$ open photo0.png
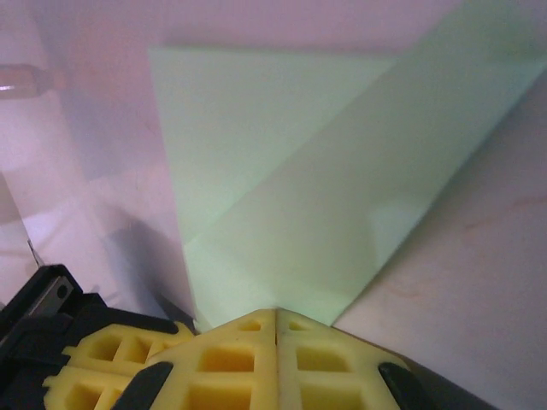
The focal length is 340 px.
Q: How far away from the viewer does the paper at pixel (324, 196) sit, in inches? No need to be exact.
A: 3 inches.
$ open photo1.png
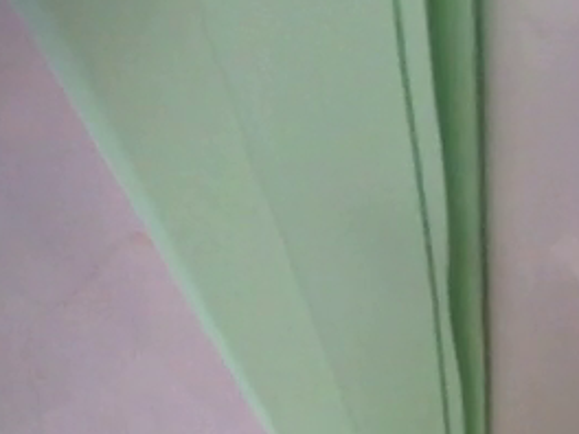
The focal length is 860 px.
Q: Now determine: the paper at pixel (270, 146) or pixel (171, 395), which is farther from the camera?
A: Pixel (171, 395).
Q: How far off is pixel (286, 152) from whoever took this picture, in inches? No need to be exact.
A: 3 inches.
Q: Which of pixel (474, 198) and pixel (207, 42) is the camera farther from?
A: Pixel (207, 42).
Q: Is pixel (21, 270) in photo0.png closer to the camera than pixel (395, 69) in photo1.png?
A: No.
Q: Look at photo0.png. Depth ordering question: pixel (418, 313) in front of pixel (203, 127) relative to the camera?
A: Yes.
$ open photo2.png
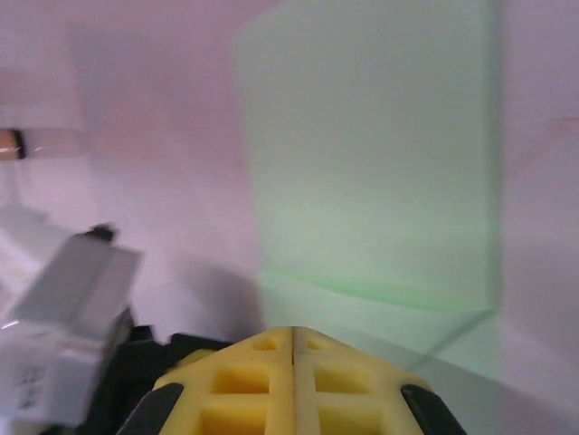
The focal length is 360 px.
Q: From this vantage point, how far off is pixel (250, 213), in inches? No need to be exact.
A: 7 inches.
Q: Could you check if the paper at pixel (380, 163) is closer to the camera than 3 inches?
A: No.
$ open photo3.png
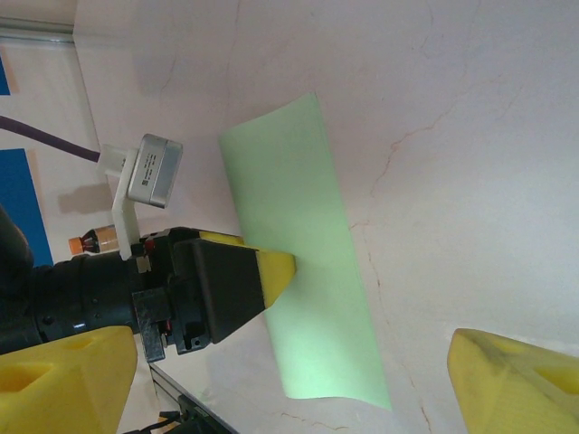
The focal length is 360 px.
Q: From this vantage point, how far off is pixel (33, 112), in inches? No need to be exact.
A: 28 inches.
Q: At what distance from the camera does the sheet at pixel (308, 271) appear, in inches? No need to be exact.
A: 10 inches.
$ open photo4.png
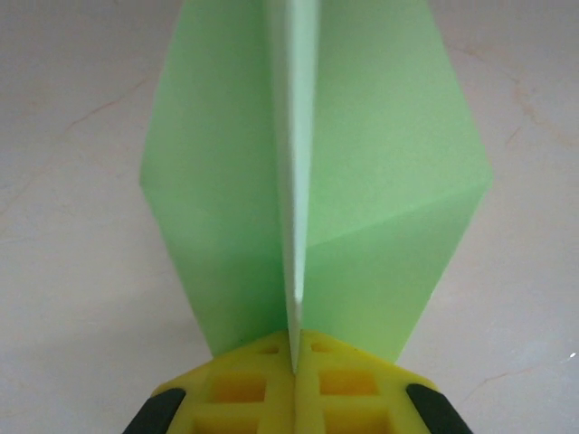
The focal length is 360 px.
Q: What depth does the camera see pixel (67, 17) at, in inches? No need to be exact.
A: 4 inches.
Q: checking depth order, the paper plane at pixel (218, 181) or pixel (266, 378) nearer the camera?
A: Pixel (266, 378).
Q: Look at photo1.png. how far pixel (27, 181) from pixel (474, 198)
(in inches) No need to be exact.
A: 4 inches.
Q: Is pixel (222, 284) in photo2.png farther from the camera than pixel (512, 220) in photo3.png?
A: Yes.
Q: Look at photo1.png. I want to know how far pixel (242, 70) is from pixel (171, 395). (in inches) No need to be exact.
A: 2 inches.
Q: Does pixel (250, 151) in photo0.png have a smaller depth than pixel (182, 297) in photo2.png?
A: Yes.
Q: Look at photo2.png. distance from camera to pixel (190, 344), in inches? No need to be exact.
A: 6 inches.
